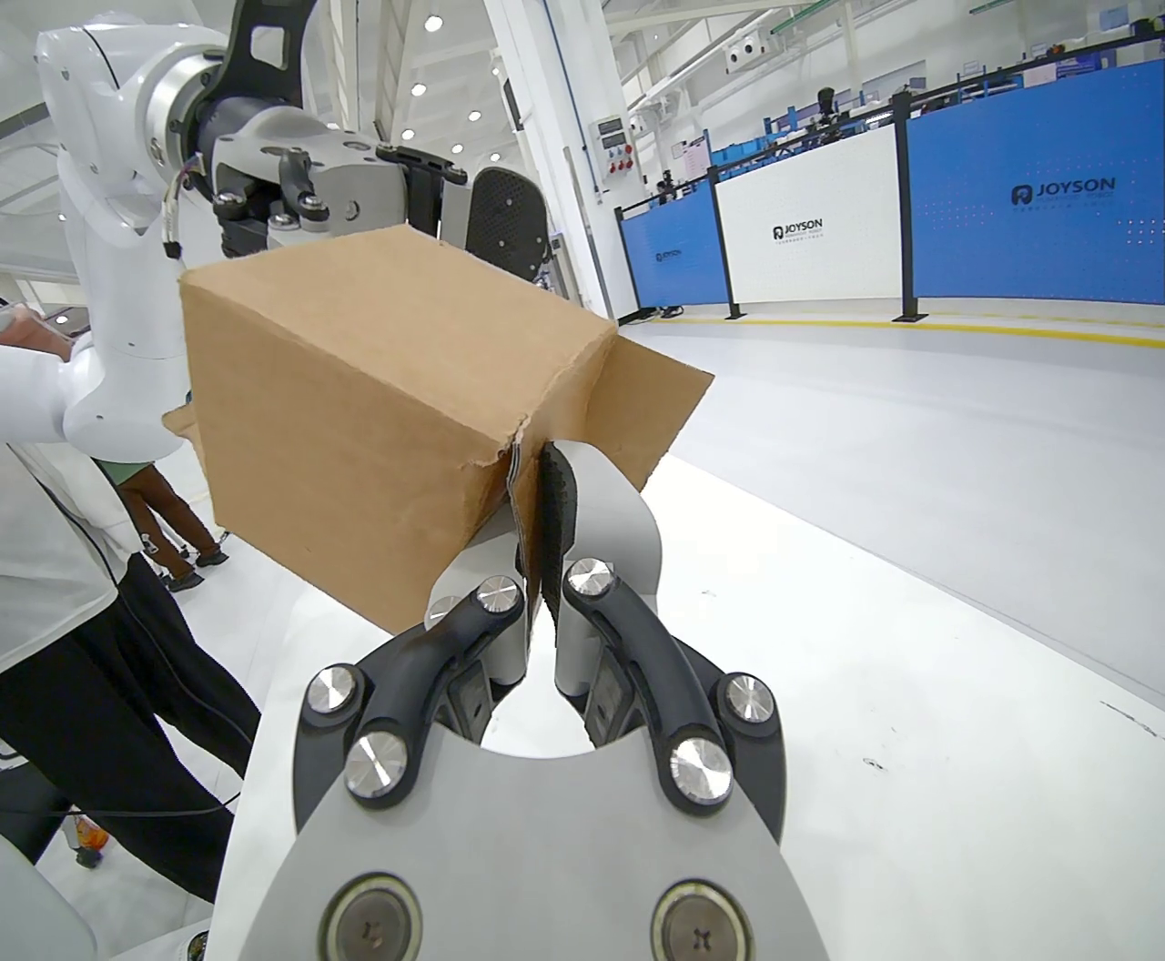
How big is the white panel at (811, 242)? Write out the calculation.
True size ~ 93.8 cm
Endpoints: (804, 152), (816, 300)
Apparent size = sqrt((816 - 804)**2 + (300 - 152)**2) = 148 px
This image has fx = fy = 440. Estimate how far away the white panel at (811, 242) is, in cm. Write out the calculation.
Distance from the camera = focal length * true size / apparent size = 440 * 93.8 / 148 = 278.9 cm
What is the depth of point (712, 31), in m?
4.179
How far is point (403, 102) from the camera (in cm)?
481.5
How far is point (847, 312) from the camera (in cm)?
289.3
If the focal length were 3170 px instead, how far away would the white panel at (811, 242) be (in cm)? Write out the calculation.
Distance from the camera = focal length * true size / apparent size = 3170 * 93.8 / 148 = 2009.1 cm
